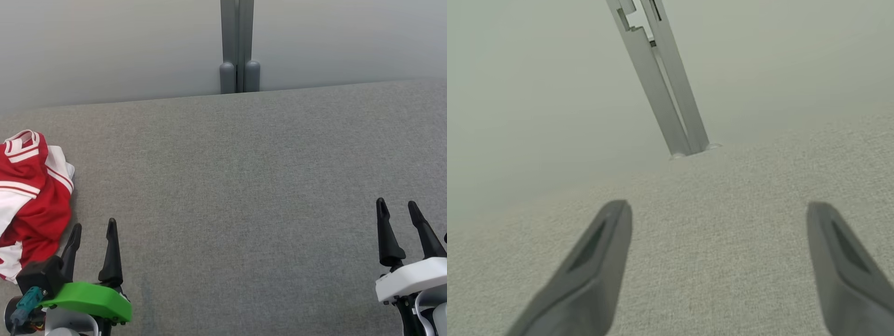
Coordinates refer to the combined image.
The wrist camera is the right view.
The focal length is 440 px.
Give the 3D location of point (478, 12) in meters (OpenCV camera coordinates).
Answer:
(-0.304, -0.246, 0.720)

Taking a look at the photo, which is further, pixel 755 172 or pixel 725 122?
pixel 725 122

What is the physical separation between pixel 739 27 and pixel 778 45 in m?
0.068

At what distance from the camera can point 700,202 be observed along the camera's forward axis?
37.3 centimetres

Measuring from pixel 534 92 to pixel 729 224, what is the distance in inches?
21.77

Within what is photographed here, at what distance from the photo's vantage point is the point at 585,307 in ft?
0.266

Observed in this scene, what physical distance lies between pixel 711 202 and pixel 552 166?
0.544 meters

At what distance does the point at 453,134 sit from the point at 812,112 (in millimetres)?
650

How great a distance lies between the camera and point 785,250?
28.5 cm

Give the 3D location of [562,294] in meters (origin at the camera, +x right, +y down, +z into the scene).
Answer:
(-0.020, 0.023, 0.081)

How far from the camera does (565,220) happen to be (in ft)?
1.443

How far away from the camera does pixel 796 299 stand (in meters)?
0.248

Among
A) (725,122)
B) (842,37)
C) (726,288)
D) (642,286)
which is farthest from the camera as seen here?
(725,122)

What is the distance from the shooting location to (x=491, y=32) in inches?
28.89

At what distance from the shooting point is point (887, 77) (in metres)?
0.693

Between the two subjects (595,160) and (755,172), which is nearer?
(755,172)

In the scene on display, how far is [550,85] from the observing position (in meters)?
0.768

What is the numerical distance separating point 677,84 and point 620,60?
10.0 centimetres

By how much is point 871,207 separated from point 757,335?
126 mm

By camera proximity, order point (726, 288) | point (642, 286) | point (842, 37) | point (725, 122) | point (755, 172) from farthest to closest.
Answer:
point (725, 122) → point (842, 37) → point (755, 172) → point (642, 286) → point (726, 288)

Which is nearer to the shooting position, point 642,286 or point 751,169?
point 642,286

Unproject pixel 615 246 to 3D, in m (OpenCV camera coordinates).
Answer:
(-0.011, 0.017, 0.095)

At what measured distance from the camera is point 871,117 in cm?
41.5
